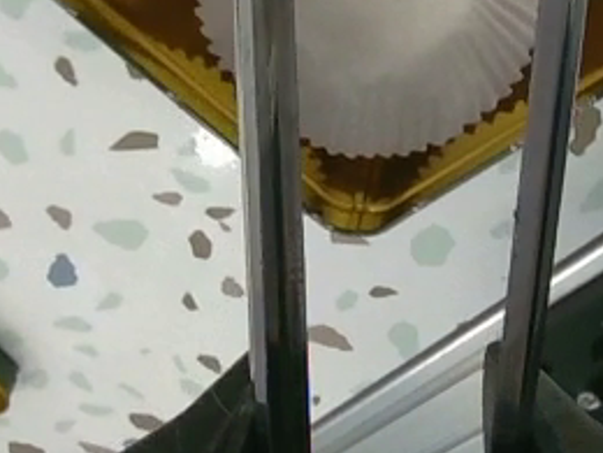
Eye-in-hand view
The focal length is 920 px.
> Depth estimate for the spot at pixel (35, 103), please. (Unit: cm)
It's roughly 30.4cm from the lens.
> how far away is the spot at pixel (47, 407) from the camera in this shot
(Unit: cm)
Estimated at 42.7cm.
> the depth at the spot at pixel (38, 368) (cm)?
That's 40.6cm.
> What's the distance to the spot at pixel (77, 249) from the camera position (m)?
0.348m or so.
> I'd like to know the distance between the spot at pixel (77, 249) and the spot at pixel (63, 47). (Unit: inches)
Looks like 3.5in.
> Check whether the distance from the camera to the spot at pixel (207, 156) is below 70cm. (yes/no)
yes
